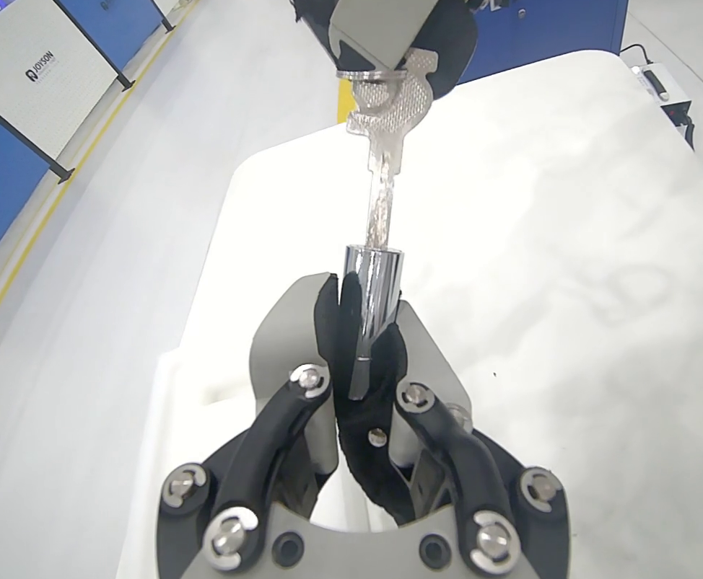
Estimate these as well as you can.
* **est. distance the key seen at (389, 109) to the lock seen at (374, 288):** 2.1 in
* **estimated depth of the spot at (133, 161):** 98.5 in
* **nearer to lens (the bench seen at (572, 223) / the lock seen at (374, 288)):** The lock
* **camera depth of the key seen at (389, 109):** 4.1 in
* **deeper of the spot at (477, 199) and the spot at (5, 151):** The spot at (5, 151)
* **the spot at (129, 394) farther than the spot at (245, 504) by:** 49.0 in
